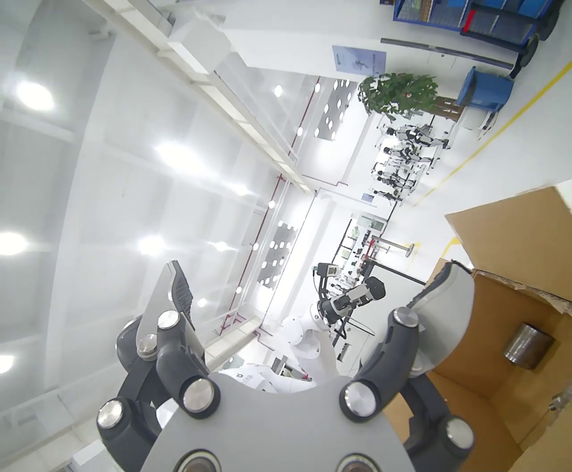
Between the spot at <134, 244> and the spot at <365, 56>, which is nearer the lens?
The spot at <365, 56>.

How far does the spot at <263, 170> lie from the point of view of this shot? Answer in cm. A rough figure will do. Say it as you would aloud.
Five hundred twenty-two centimetres.

Does the spot at <516, 317> or the spot at <384, 11> sit farther from the camera?
The spot at <384, 11>.

